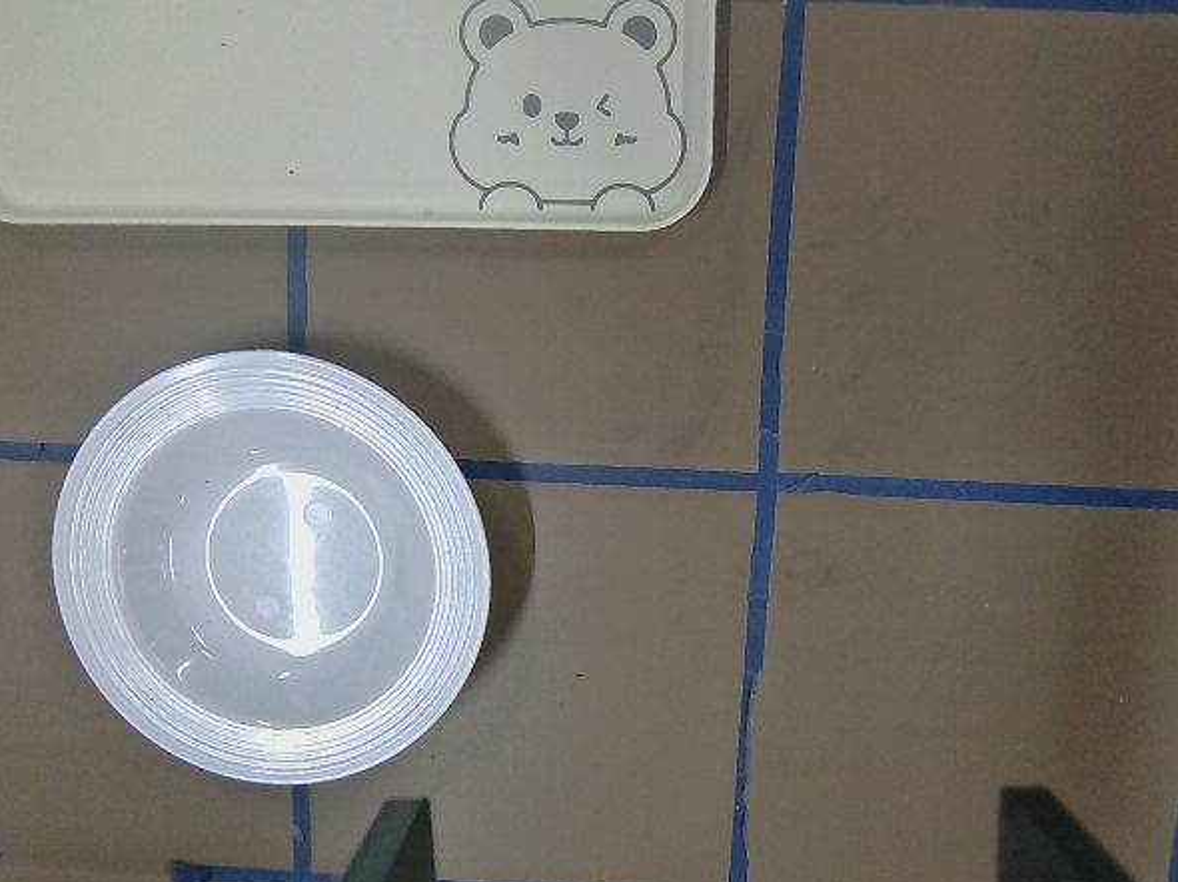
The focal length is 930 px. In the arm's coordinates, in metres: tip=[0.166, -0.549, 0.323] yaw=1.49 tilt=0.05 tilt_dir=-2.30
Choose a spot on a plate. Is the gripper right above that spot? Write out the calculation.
Plate: pixel (270, 559)
Spot straight below the gripper: (689, 537)
Gap right in the image ≈ -0.222 m
Gap up in the image ≈ -0.008 m
Image right, in the arm's axes = (cos(yaw), sin(yaw)) = (cos(1.49), sin(1.49)) = (0.081, 0.997)
Image up, in the arm's axes = (-sin(yaw), cos(yaw)) = (-0.997, 0.081)
Move = gap right * image right + gap up * image up = -0.222 * (0.081, 0.997) + (-0.008) * (-0.997, 0.081) = (-0.010, -0.222) m
Goal = tip + move = (0.166, -0.549) + (-0.010, -0.222) = (0.156, -0.771) m
Distance to move = sqrt((-0.010)^2 + (-0.222)^2) = 0.222 m
Lined up (within 0.02 m)? 0.222 >= 0.02, so no
